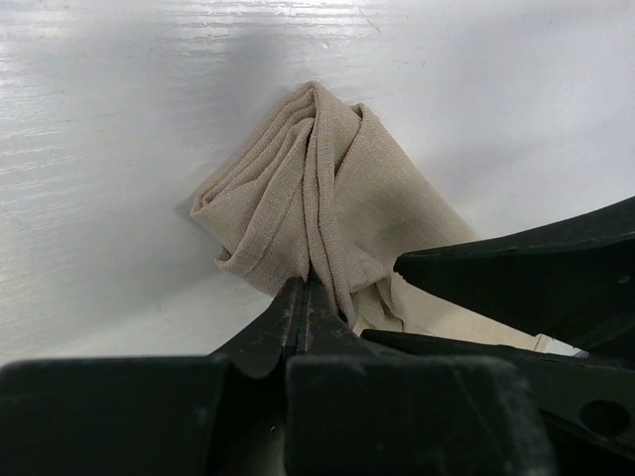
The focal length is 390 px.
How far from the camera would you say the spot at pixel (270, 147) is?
Roughly 14.2 centimetres
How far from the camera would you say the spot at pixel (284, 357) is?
Roughly 7.7 centimetres
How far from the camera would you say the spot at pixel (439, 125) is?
Roughly 19.1 centimetres
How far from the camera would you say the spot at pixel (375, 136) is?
Roughly 15.3 centimetres
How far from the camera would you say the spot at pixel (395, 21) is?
Roughly 16.1 centimetres
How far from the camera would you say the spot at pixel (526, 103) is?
Roughly 21.6 centimetres
